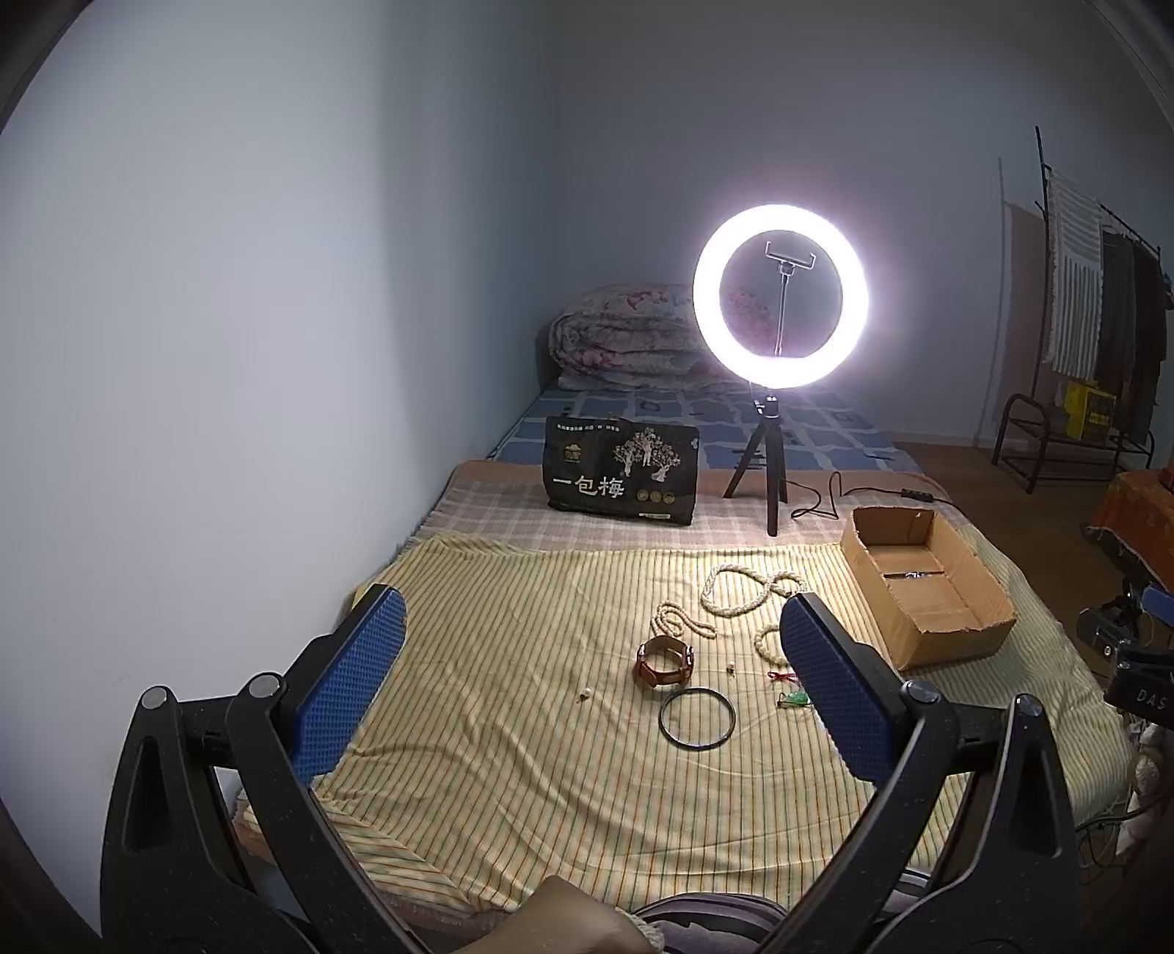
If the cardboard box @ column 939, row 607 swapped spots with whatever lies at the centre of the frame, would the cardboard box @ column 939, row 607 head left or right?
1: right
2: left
2: left
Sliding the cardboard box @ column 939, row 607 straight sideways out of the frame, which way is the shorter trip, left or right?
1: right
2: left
1: right
